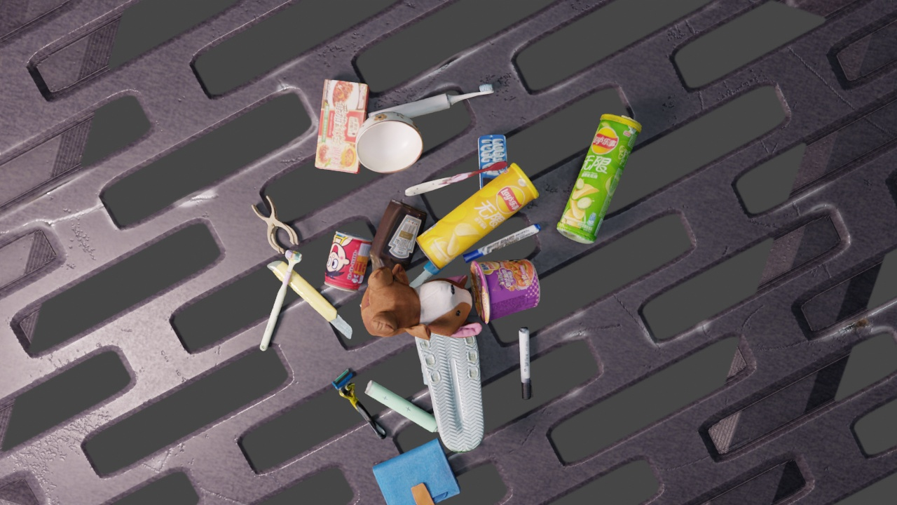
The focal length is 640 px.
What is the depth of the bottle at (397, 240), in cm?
110.9
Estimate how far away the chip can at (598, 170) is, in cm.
110.6
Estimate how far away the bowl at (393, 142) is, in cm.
109.0
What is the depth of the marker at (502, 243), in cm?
113.7
